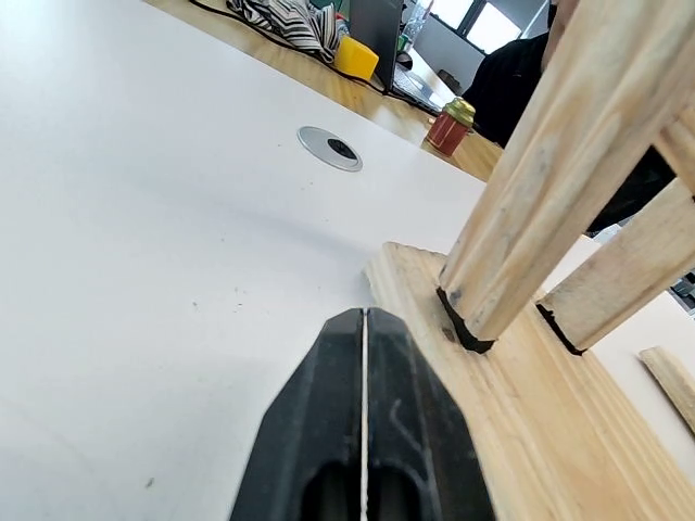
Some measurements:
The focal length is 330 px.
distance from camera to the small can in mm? 496 mm
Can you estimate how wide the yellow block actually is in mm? 65 mm
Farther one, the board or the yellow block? the yellow block
